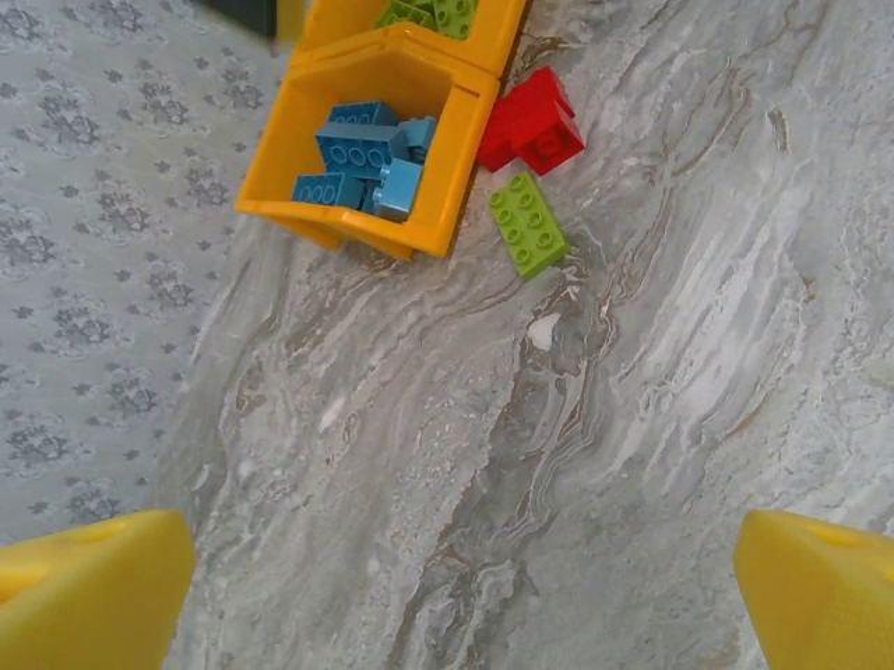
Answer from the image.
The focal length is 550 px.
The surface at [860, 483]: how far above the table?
0 millimetres
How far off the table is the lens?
256 millimetres
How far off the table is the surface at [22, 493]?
96 millimetres
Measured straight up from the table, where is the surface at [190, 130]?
67 millimetres
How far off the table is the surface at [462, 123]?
39 millimetres
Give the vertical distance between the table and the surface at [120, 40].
149 millimetres
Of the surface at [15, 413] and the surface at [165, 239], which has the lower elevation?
The surface at [165, 239]
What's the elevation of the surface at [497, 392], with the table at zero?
0 millimetres
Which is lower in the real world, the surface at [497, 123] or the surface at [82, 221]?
The surface at [497, 123]
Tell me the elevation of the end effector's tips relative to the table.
178 millimetres
